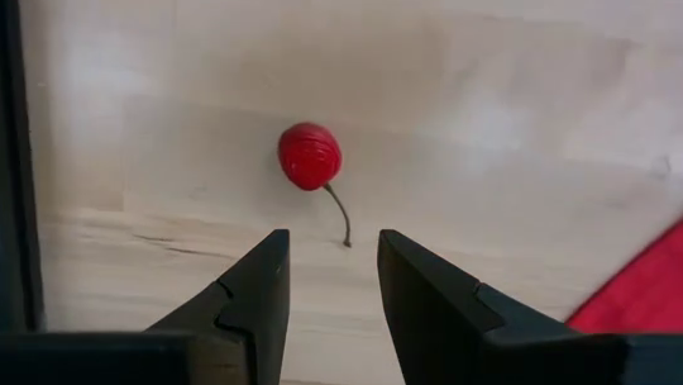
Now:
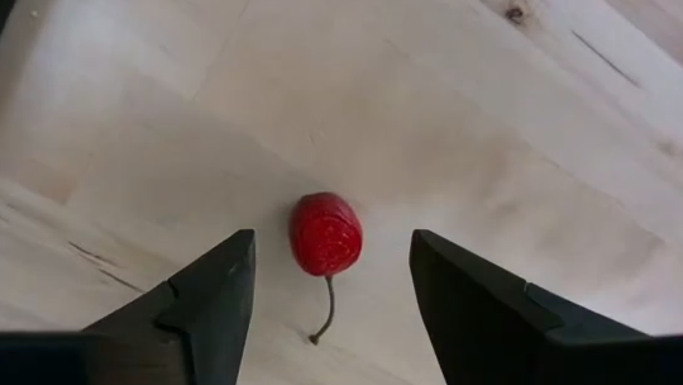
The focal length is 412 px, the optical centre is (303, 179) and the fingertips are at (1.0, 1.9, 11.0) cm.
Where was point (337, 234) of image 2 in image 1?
[314, 151]
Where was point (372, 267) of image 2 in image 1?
[360, 167]
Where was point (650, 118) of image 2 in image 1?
out of view
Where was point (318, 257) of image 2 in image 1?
[309, 176]
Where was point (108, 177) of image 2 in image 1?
[142, 178]
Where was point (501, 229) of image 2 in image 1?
[465, 95]
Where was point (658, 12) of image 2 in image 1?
out of view
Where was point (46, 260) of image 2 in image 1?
[128, 254]
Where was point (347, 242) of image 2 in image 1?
[324, 155]
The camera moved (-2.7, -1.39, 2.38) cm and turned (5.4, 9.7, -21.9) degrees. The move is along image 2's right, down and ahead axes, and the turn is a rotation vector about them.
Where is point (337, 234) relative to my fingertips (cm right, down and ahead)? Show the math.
In image 1: (314, 151)
Lens distortion: small
Without the rotation = (314, 151) rotated by (-5.4, -9.7, 21.9) degrees = (248, 182)
Shift in x = 248 - 337 = -89 px
Pixels from centre = 248 - 303 = -55 px
Depth = (focal length · move right - pixels from centre · move ahead) / shift = (412 · (-2.7) - (-55) · 2.38) / (-89) = (-1112.4 - (-130.9)) / (-89) = -981.5 / (-89) = 11.0 cm
Right of the camera = (x - centre x) · depth / focal length = (337 - 303) · 11.0 / 412 = 0.9 cm
Down from the camera = (y - centre y) · depth / focal length = (234 - 179) · 11.0 / 412 = 1.5 cm
Offset = (right, down, depth) - fingertips = (0.9, 1.5, 11.0) - (1.0, 1.9, 11.0) = (-0.1, -0.4, 0.0) cm
If I closed now, would that point be between the fingertips? yes
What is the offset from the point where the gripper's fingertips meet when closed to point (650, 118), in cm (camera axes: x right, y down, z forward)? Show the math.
In image 1: out of view, so can't triangulate
Depth ≈ 12.8 cm
Right of the camera ≈ 11.0 cm
Down from the camera ≈ -1.9 cm
Offset = (right, down, depth) - fingertips = (11.0, -1.9, 12.8) - (1.0, 1.9, 11.0) = (10.0, -3.8, 1.8) cm
If I closed now, would that point be between the fingertips? no
